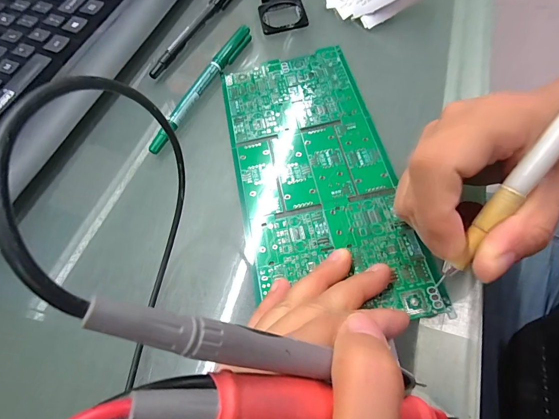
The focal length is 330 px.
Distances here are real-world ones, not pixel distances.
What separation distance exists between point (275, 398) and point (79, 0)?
357mm

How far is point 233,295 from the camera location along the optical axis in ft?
0.598

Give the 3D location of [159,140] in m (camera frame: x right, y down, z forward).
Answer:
(-0.087, -0.049, 0.241)

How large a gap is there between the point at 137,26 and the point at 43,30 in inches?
2.89

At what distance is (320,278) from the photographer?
0.551ft

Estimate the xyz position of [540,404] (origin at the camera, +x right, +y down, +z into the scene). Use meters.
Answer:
(0.238, 0.177, 0.290)

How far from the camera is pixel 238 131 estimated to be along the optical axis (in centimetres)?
24.3

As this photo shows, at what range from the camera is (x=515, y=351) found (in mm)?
330

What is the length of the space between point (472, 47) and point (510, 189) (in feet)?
0.585

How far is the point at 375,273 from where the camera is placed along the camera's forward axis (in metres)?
0.167

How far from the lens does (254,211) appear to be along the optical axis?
0.684 ft

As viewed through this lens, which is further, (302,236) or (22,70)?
(22,70)

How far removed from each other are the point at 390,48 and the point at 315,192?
0.485 feet

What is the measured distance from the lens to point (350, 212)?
200mm

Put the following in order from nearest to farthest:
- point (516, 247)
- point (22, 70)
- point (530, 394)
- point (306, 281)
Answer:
point (516, 247), point (306, 281), point (22, 70), point (530, 394)

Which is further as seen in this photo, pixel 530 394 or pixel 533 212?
pixel 530 394

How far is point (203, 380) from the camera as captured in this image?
0.080 metres

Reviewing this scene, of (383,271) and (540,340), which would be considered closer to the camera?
(383,271)

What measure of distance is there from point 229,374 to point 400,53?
0.880 ft

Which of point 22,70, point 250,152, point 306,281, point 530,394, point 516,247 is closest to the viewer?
point 516,247

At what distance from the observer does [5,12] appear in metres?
0.285

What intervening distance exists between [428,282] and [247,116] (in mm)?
169

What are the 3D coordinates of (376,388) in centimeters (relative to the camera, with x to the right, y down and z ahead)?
(2.6, 4.9, 8.7)
